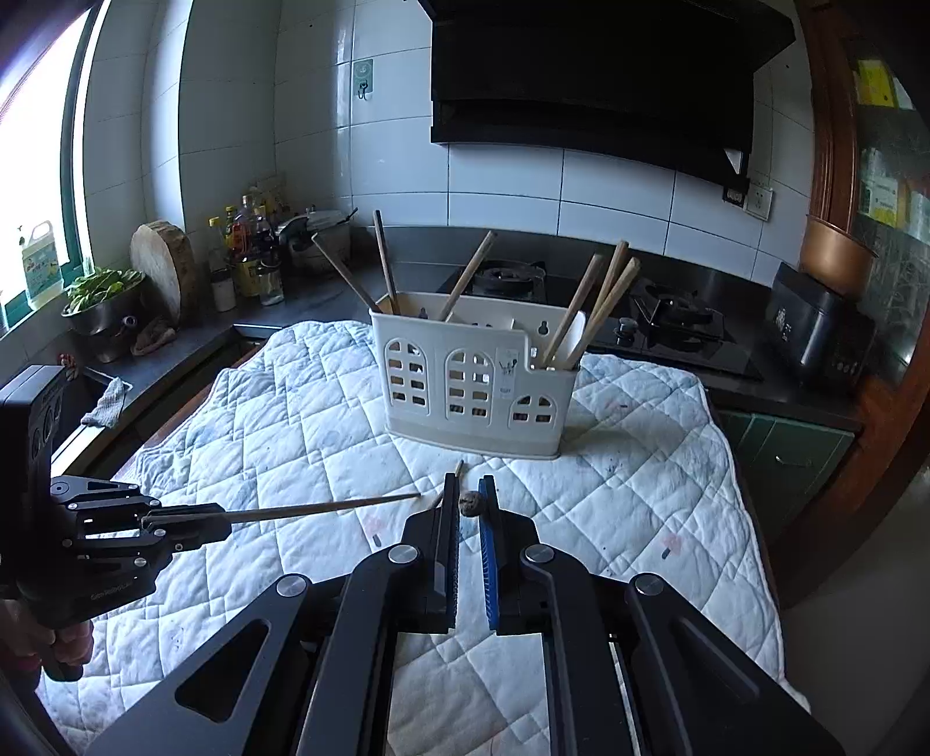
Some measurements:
### width of the white utensil holder?
186 mm

### Which one is closer to the lens, the white utensil holder or the black gas hob, in this image?
The white utensil holder

